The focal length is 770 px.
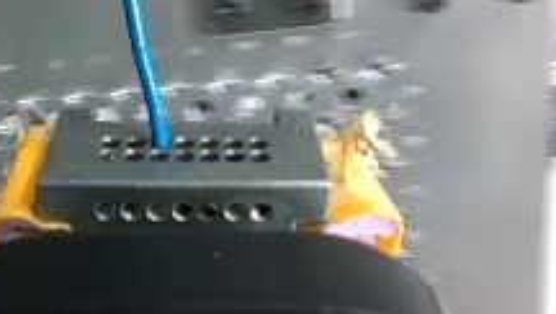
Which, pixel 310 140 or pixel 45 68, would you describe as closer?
pixel 310 140

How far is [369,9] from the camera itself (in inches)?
11.59

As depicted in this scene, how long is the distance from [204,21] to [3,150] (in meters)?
0.104

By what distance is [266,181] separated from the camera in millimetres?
114

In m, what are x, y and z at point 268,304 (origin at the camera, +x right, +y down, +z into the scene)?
(-0.001, 0.015, 0.079)

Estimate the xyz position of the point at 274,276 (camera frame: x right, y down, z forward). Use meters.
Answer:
(0.000, 0.012, 0.082)

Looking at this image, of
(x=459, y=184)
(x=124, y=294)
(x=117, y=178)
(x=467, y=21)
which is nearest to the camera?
(x=124, y=294)

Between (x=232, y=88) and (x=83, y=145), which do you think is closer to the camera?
(x=83, y=145)

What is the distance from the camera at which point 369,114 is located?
0.309 m

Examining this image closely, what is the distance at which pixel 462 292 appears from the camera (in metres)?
0.336

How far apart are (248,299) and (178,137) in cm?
4.9

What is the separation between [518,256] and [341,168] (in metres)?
0.222

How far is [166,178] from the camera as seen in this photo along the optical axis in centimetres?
11.3

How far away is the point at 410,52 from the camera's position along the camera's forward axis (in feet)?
0.985

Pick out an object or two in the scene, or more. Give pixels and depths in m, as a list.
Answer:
- connector (178, 171): 0.115 m

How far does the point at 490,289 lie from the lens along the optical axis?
0.335 m

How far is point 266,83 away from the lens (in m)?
0.306

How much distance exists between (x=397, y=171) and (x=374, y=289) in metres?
0.239
